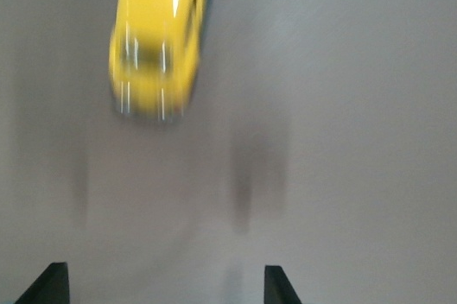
Query: Q: fingertip offset to the car at (163,25) in gripper frame? Answer in centimetres.
Result: left by 0.1 cm; up by 11.6 cm; back by 0.6 cm
